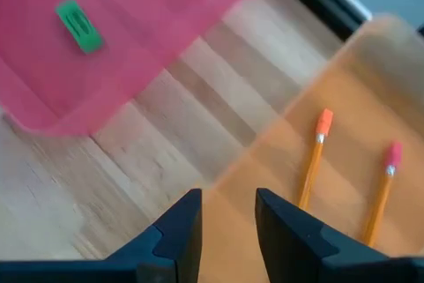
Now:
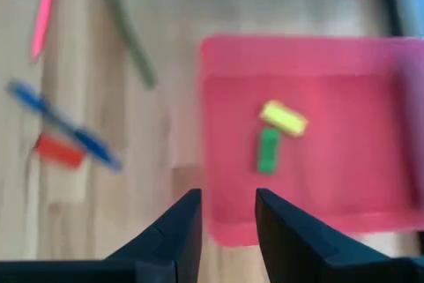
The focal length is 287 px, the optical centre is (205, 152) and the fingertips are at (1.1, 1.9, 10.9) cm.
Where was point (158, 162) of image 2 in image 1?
out of view
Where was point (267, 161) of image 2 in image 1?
[84, 34]
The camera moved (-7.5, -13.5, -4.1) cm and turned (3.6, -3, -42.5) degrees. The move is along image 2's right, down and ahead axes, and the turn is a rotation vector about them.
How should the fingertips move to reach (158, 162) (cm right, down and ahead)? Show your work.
In image 1: out of view, so can't triangulate
Depth: about 30.2 cm
Right of the camera = (x - centre x) * depth / focal length = (158 - 205) * 30.2 / 287 = -4.9 cm
Down from the camera = (y - centre y) * depth / focal length = (162 - 152) * 30.2 / 287 = 1.1 cm
From the fingertips = (right, down, depth) - fingertips = (-4.9, 1.1, 30.2) - (1.1, 1.9, 10.9) = (-6.0, -0.8, 19.3) cm
Between the fingers? no
